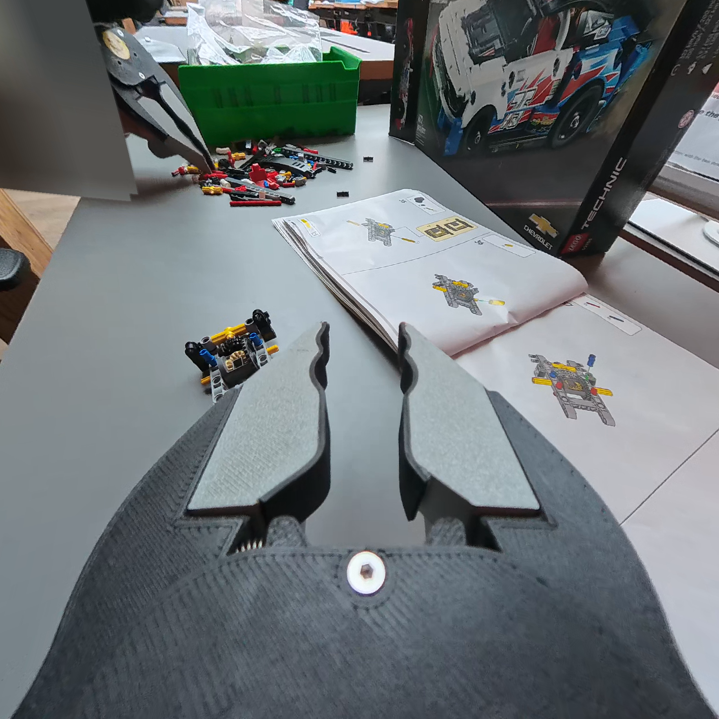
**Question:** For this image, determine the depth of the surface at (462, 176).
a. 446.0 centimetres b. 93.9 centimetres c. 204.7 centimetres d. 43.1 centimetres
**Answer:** d

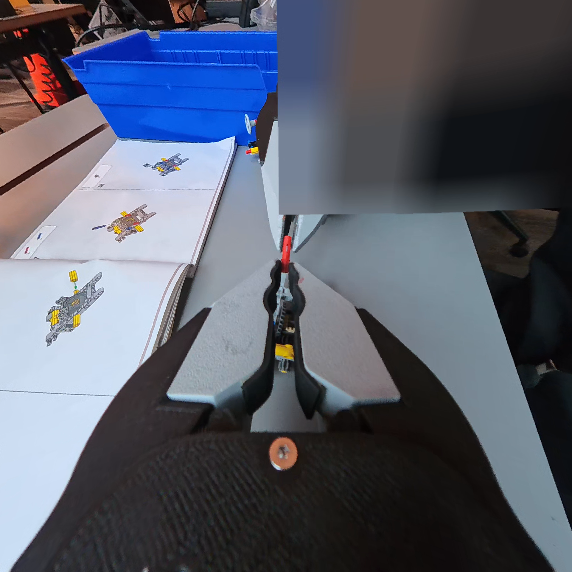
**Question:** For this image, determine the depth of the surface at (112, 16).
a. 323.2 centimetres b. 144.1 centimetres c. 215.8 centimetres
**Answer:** b

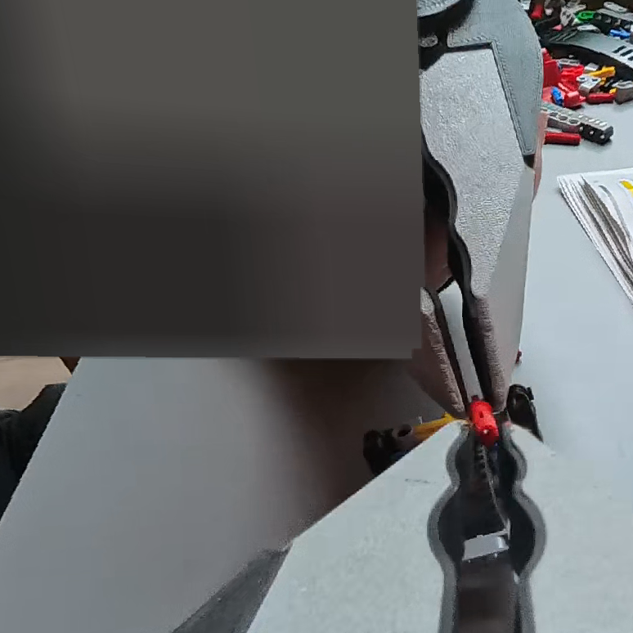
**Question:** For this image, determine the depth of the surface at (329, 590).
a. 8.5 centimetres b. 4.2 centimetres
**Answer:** a

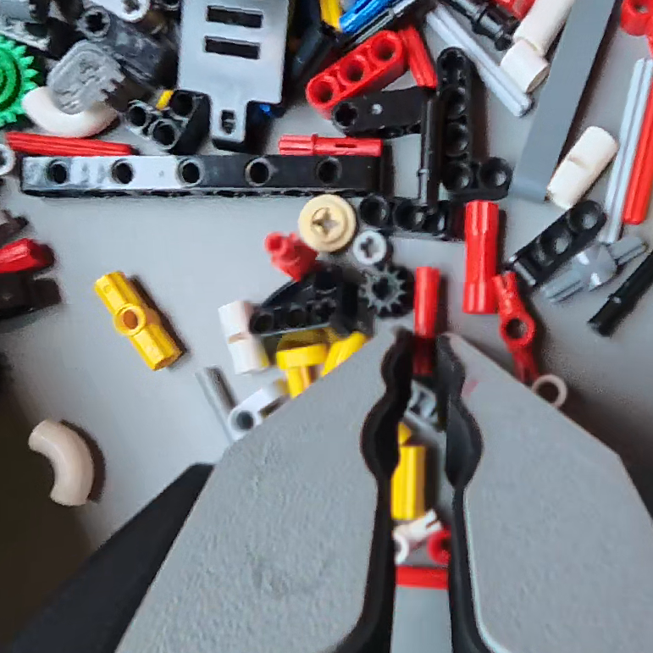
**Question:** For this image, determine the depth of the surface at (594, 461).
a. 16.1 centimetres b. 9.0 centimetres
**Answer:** b

